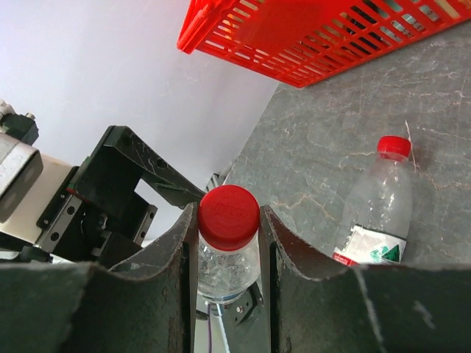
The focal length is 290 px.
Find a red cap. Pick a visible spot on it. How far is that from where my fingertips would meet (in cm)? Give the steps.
Where the fingertips would meet: pixel (230, 211), depth ≈ 14.9 cm
Red cap: pixel (229, 209), depth ≈ 13.6 cm
Ahead = object depth - fingertip depth = 13.6 - 14.9 = -1.3 cm
Right of the fingertips ≈ 0.0 cm
Down from the fingertips ≈ -0.2 cm
Distance = sqrt(ahead^2 + right^2 + down^2) = sqrt((-1.3)^2 + 0.0^2 + (-0.2)^2) = 1.3 cm
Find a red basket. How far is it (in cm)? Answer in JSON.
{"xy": [298, 42], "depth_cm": 39.9}
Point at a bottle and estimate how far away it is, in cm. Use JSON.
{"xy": [373, 229], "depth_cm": 27.8}
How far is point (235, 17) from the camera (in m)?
0.369
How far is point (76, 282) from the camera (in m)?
0.036
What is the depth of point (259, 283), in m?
0.486
